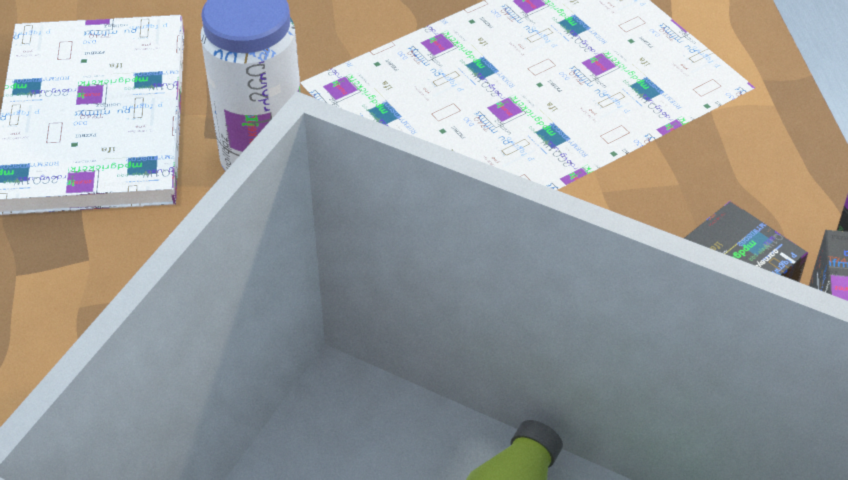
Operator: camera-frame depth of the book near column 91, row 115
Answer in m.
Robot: 1.130
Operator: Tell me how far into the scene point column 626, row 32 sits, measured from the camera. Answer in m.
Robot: 1.217
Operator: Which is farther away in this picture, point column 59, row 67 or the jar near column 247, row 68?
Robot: point column 59, row 67
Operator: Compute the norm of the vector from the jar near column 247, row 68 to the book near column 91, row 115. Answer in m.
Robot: 0.182
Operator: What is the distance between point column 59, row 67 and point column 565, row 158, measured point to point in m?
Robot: 0.407
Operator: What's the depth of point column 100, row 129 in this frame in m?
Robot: 1.120
